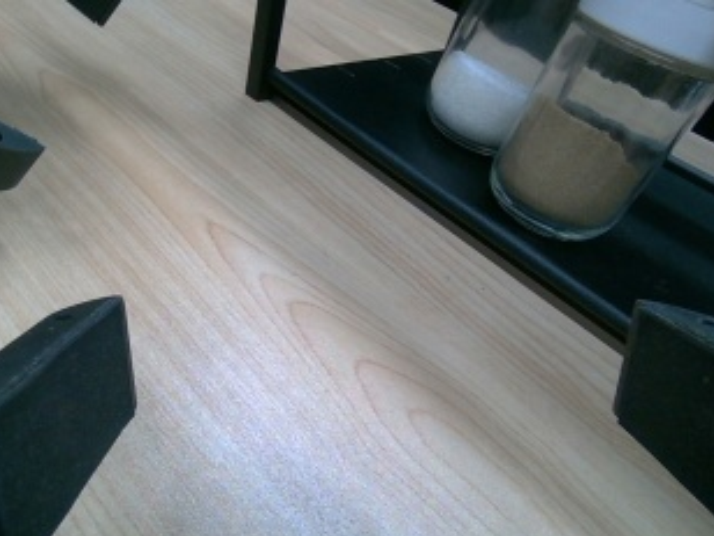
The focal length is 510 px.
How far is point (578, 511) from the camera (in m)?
0.14
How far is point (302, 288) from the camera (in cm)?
17.2
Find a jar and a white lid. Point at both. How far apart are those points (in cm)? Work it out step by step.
Jar: pixel (640, 63), depth ~ 16.7 cm
White lid: pixel (696, 29), depth ~ 15.4 cm
Offset across the image ~ 1.1 cm
Depth offset = 16.7 - 15.4 = 1.3 cm
Straight-line distance = sqrt(offset across the image**2 + depth offset**2) = sqrt(1.1**2 + 1.3**2) = 1.7 cm
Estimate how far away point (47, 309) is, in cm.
14.0
